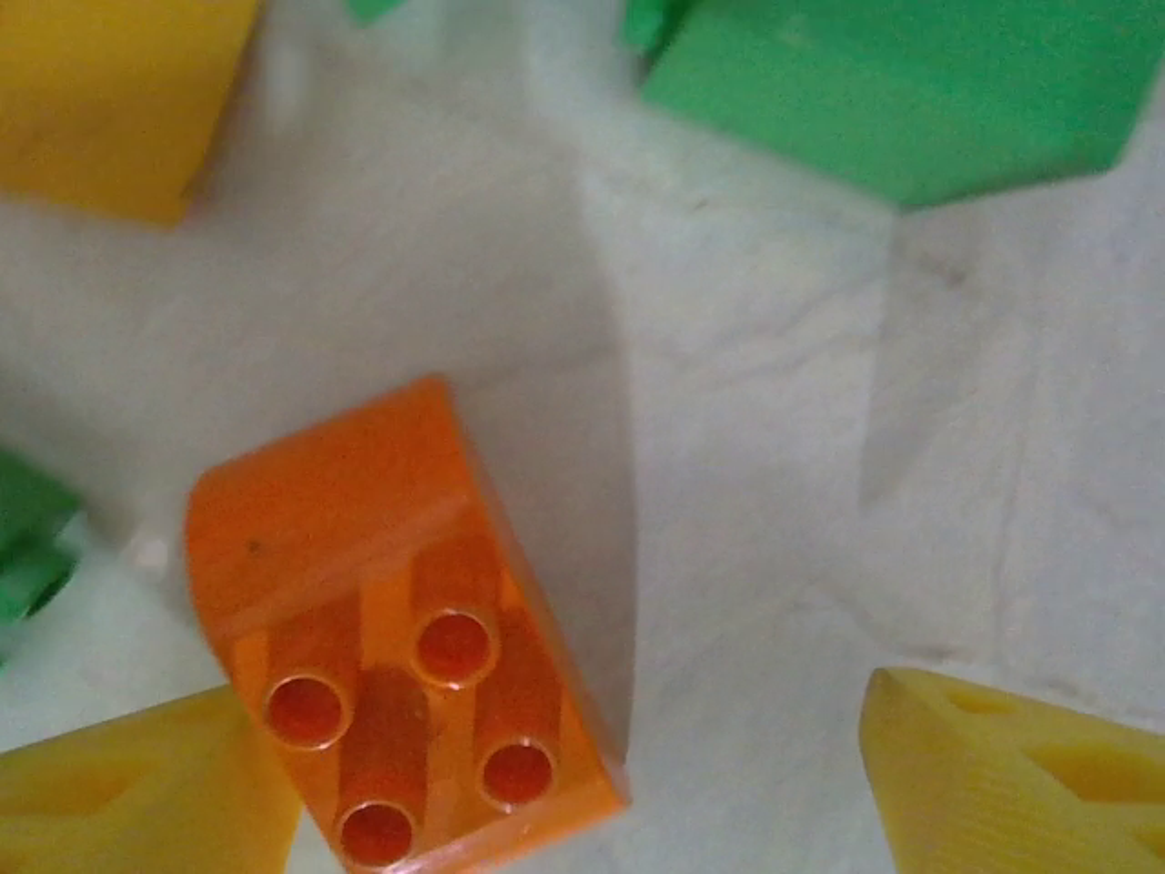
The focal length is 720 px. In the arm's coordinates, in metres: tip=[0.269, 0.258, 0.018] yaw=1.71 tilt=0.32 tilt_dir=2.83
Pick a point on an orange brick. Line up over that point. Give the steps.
Orange brick: pixel (394, 629)
Spot straight below the gripper: (585, 709)
Offset right in the picture ~ -0.022 m
Offset up in the picture ~ 0.018 m
Picture right, in the arm's axes = (cos(yaw), sin(yaw)) = (cos(1.71), sin(1.71)) = (-0.139, 0.990)
Picture up, in the arm's axes = (-sin(yaw), cos(yaw)) = (-0.990, -0.139)
Move = offset right * picture right + offset up * picture up = -0.022 * (-0.139, 0.990) + 0.018 * (-0.990, -0.139) = (-0.015, -0.024) m
Goal = tip + move = (0.269, 0.258) + (-0.015, -0.024) = (0.254, 0.234) m
Length of the move = sqrt((-0.015)**2 + (-0.024)**2) = 0.028 m
Already lined up (within 0.02 m)? 0.028 >= 0.02, so no
